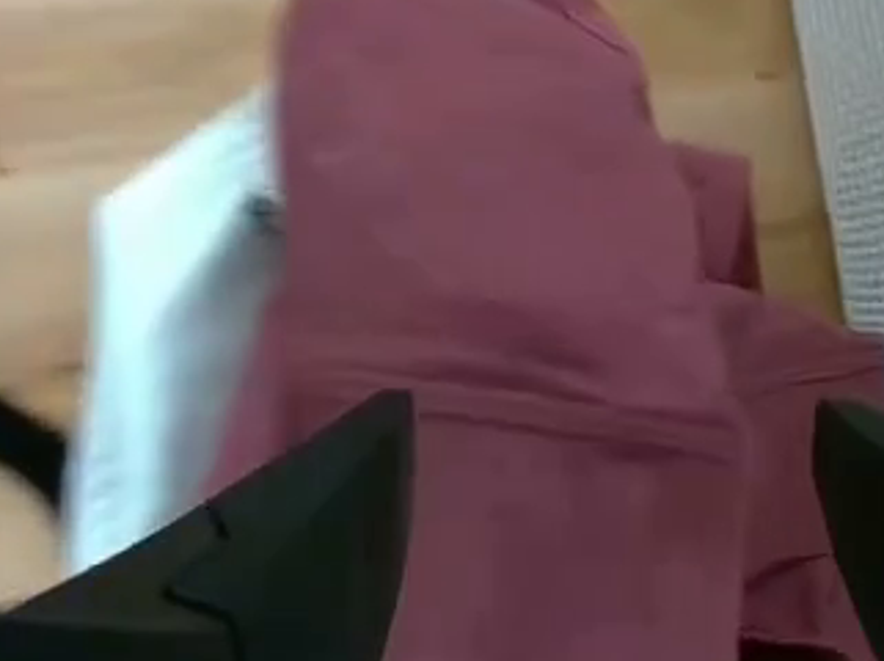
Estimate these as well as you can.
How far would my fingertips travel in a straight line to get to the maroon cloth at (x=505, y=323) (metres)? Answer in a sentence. The maroon cloth at (x=505, y=323) sits 0.047 m from the gripper's fingertips.
